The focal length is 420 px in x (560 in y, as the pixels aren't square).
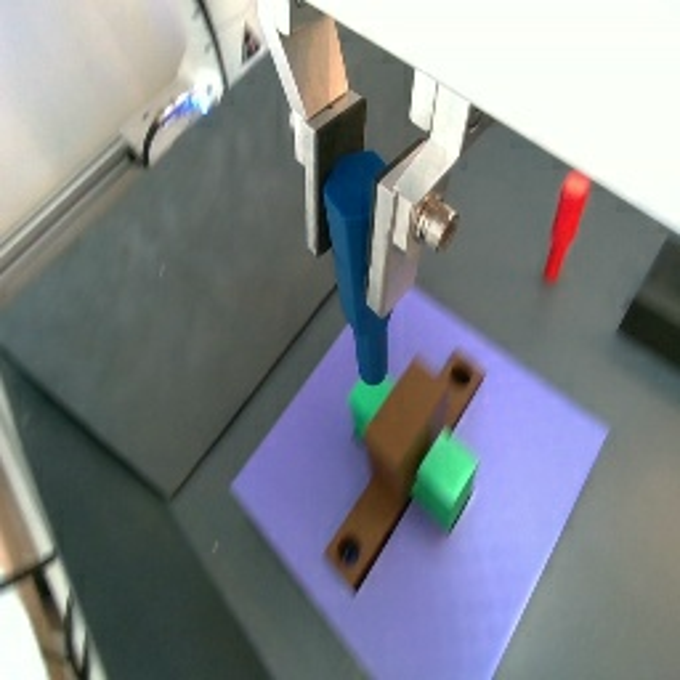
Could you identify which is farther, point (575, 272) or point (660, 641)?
point (575, 272)

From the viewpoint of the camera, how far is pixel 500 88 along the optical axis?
0.227ft

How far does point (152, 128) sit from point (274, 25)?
24.71 inches

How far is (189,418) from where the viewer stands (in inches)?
17.40

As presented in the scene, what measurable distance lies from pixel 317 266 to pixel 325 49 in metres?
0.38

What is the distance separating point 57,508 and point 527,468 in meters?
0.37

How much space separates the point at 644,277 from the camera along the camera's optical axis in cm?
44.8

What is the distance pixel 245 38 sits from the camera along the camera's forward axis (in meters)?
0.57

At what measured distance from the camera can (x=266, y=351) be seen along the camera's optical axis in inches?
18.75

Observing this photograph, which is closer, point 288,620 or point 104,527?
point 104,527

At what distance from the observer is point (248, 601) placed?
383mm

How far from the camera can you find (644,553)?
0.34 m

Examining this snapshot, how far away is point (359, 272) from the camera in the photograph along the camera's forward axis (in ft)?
0.49

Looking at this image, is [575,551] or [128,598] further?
[575,551]

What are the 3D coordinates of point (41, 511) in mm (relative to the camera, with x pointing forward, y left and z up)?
(297, 210, -91)

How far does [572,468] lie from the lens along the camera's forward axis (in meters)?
0.33

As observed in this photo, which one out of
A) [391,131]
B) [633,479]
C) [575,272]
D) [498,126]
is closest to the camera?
[633,479]

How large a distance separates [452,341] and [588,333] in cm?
15.8

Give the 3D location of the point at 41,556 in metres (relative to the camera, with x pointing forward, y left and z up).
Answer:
(0.436, 0.308, -0.170)

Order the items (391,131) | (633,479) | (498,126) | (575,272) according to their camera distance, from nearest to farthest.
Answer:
(633,479) → (575,272) → (391,131) → (498,126)

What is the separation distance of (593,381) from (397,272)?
0.37 metres

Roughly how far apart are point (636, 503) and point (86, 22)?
97.0cm

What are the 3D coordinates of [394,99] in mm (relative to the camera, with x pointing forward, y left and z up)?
(541, -82, 238)
